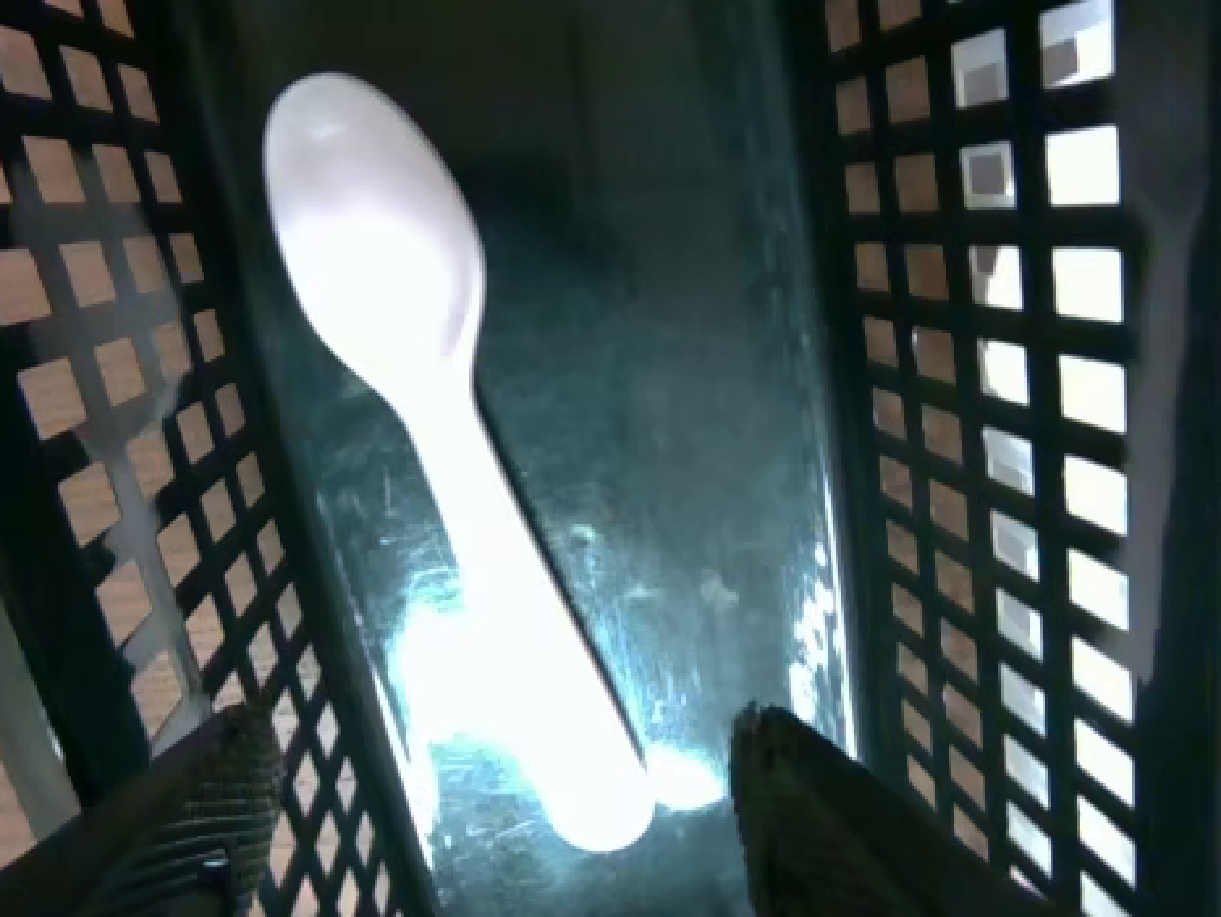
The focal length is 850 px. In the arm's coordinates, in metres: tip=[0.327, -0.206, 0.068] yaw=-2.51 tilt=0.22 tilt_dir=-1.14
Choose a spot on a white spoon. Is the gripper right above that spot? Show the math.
White spoon: at (375, 229)
Where the gripper would land: (474, 539)
Offset right in the picture ≈ -0.017 m
Offset up in the picture ≈ 0.057 m
Picture right, in the arm's axes = (cos(yaw), sin(yaw)) = (cos(-2.51), sin(-2.51)) = (-0.807, -0.590)
Picture up, in the arm's axes = (-sin(yaw), cos(yaw)) = (0.590, -0.807)
Move = offset right * picture right + offset up * picture up = -0.017 * (-0.807, -0.590) + 0.057 * (0.590, -0.807) = (0.047, -0.036) m
Target = tip + move = (0.327, -0.206) + (0.047, -0.036) = (0.374, -0.242) m
Length of the move = sqrt(0.047^2 + (-0.036)^2) = 0.059 m
Lined up (within 0.02 m)? 0.059 >= 0.02, so no
